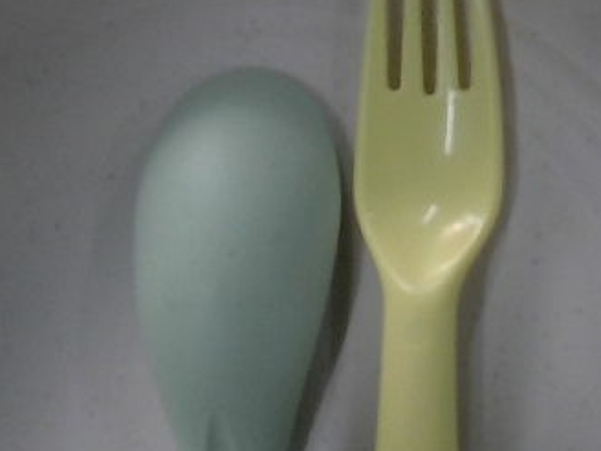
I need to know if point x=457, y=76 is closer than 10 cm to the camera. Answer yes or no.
No
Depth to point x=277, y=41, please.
About 15.1 cm from the camera.
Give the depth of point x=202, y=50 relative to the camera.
About 15.3 cm.
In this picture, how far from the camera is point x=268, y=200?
14.2 cm from the camera.
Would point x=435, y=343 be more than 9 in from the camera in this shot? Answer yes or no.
No
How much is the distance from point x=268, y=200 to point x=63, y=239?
Best guess: 4.3 cm.
